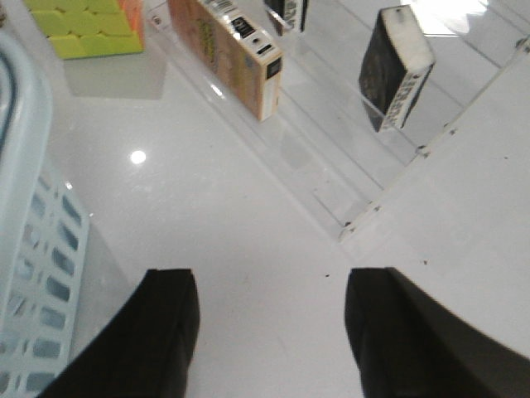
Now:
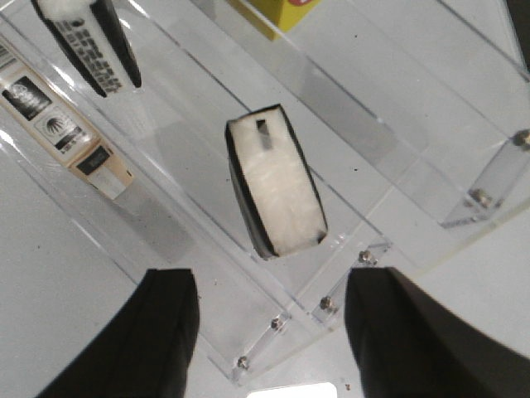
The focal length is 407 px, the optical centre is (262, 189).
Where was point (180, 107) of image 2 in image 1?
[310, 72]
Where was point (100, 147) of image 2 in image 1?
[280, 58]
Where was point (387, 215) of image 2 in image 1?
[461, 153]
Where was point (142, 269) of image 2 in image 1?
[279, 167]
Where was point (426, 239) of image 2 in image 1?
[492, 173]
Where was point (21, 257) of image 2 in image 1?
[200, 150]
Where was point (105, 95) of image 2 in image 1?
[283, 34]
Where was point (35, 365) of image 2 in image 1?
[204, 215]
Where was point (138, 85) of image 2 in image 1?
[303, 30]
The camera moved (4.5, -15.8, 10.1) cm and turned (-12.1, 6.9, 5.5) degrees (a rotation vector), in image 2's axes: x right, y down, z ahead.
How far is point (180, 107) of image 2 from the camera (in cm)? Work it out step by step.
Match in image 1: (310, 72)
Lens distortion: small
Without the rotation = (310, 72) rotated by (12.1, -6.9, -5.5) degrees = (246, -30)
Parallax in y = -30 − 107 = -137 px
Pixels from centre = -30 − 189 = -219 px
Depth = (focal length × move down − pixels from centre × move ahead) ÷ parallax = (407 × (-15.8) − (-219) × 10.1) ÷ (-137) = (-6430.6 − (-2211.9)) ÷ (-137) = -4218.7 ÷ (-137) = 30.8 cm
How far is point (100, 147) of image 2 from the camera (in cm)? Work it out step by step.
Match in image 1: (280, 58)
Lens distortion: small
Without the rotation = (280, 58) rotated by (12.1, -6.9, -5.5) degrees = (212, -45)
Parallax in y = -45 − 147 = -192 px
Pixels from centre = -45 − 189 = -234 px
Depth = (focal length × move down − pixels from centre × move ahead) ÷ parallax = (407 × (-15.8) − (-234) × 10.1) ÷ (-192) = (-6430.6 − (-2363.4)) ÷ (-192) = -4067.2 ÷ (-192) = 21.2 cm
